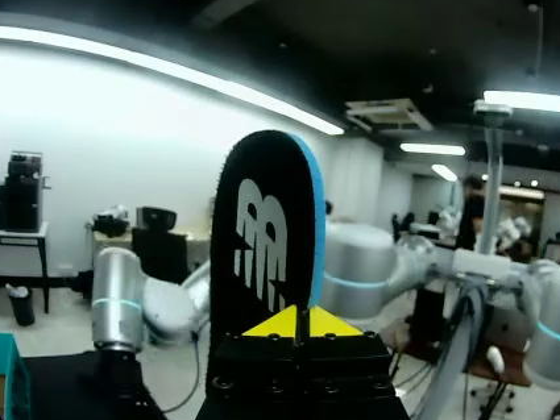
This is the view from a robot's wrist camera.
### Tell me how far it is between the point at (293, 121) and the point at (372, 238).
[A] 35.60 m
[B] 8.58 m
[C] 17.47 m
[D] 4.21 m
[D] 4.21 m

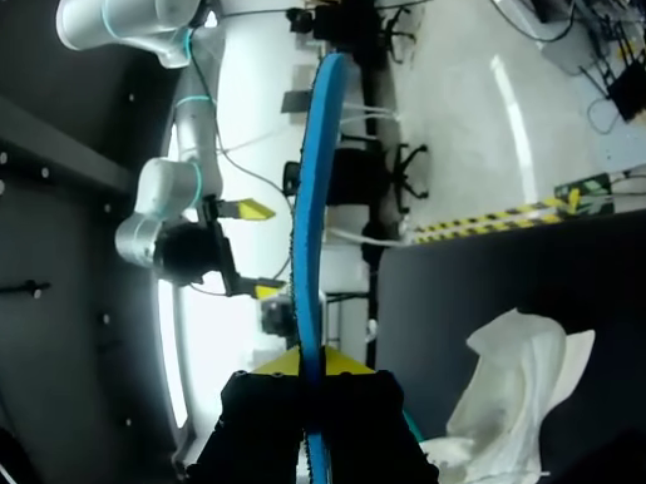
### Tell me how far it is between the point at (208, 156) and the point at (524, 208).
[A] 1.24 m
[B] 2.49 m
[A] 1.24 m

